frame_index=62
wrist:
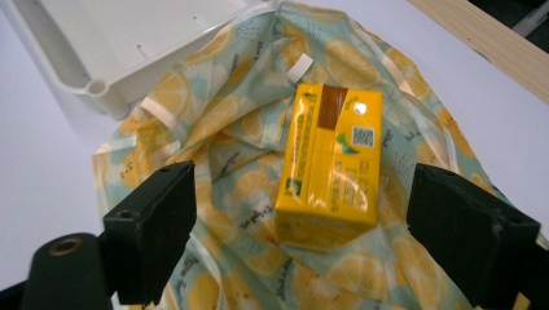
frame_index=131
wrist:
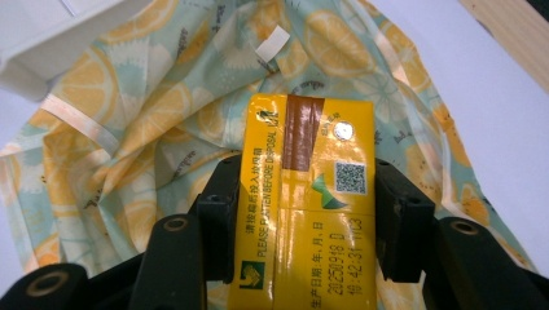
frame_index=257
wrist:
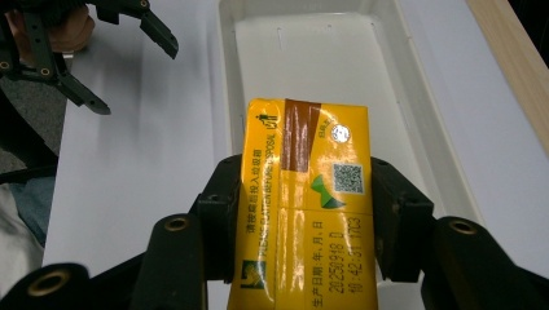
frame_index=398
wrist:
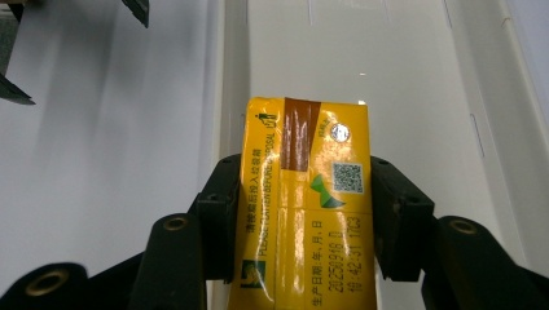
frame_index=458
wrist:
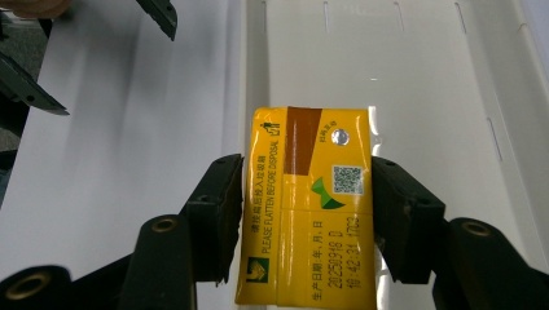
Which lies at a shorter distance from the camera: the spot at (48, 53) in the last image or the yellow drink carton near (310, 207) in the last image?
the yellow drink carton near (310, 207) in the last image
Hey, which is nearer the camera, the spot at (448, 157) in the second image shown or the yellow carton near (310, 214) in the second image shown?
the yellow carton near (310, 214) in the second image shown
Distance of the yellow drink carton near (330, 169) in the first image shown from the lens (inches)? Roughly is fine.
5 in
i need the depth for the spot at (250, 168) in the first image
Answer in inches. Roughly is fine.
9 in
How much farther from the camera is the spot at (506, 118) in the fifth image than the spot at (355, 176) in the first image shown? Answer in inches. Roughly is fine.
4 in
